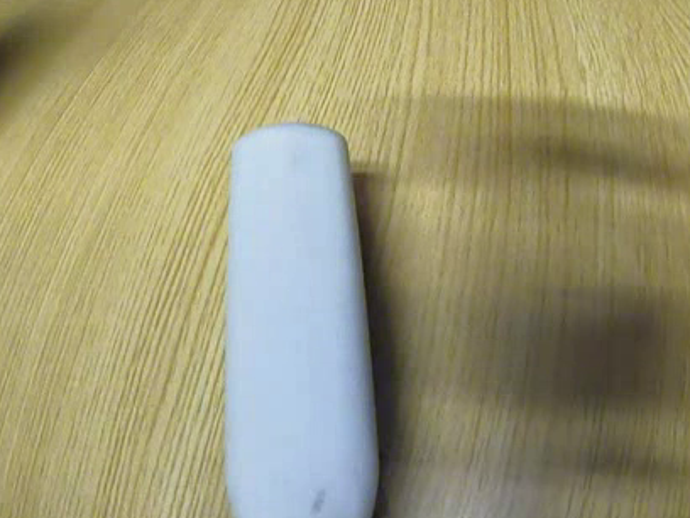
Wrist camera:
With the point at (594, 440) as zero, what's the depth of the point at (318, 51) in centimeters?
Roughly 10.3 centimeters
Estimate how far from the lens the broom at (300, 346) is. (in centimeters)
Roughly 11.6 centimeters
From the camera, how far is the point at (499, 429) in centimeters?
Roughly 14.4 centimeters
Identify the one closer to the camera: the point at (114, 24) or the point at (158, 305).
The point at (158, 305)
